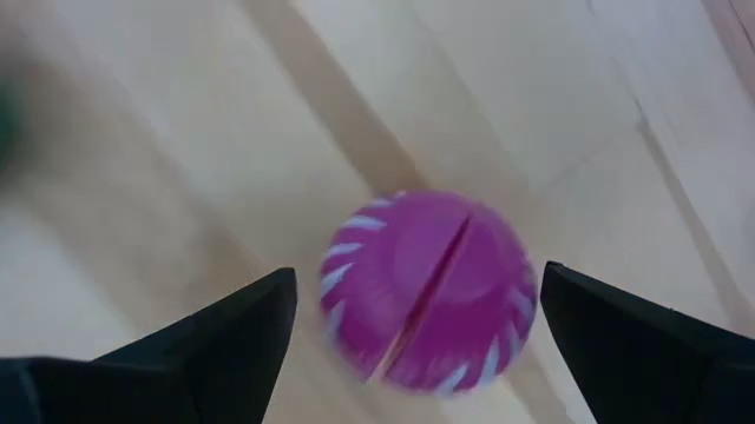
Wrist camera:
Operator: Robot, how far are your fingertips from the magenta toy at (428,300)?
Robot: My estimate: 2.7 cm.
